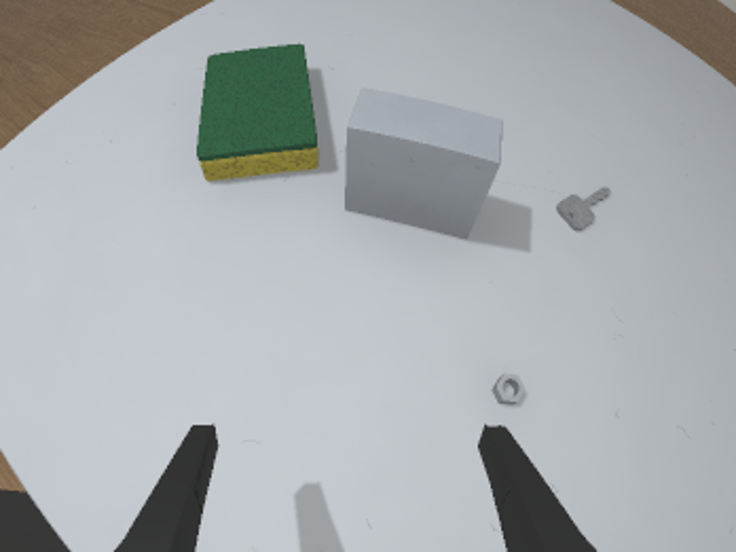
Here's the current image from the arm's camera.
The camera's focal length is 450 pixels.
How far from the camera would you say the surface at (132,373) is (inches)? The surface at (132,373) sits about 7.5 inches away.
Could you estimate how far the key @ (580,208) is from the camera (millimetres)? Roughly 253 millimetres from the viewpoint.
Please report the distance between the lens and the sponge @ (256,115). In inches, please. I'd say 9.5 inches.
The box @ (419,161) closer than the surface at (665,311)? yes
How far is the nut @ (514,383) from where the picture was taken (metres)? It's roughly 0.198 metres from the lens.
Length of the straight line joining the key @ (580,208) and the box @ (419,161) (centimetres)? 12.2 centimetres or so.
